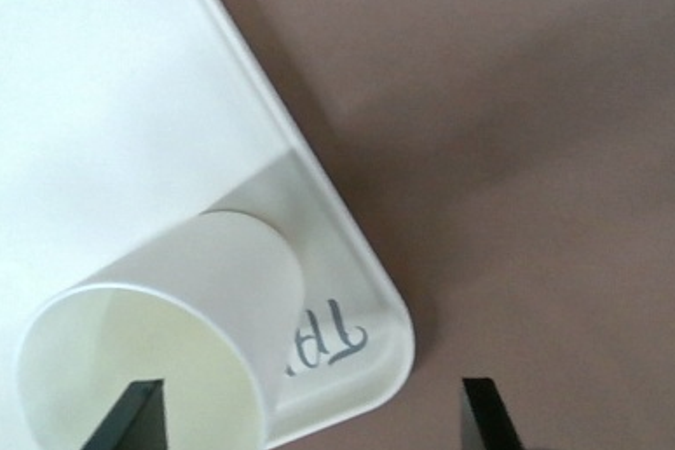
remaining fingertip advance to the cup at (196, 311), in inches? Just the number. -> 0.5
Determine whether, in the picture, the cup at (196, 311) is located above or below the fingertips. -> above
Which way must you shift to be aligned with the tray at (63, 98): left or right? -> left
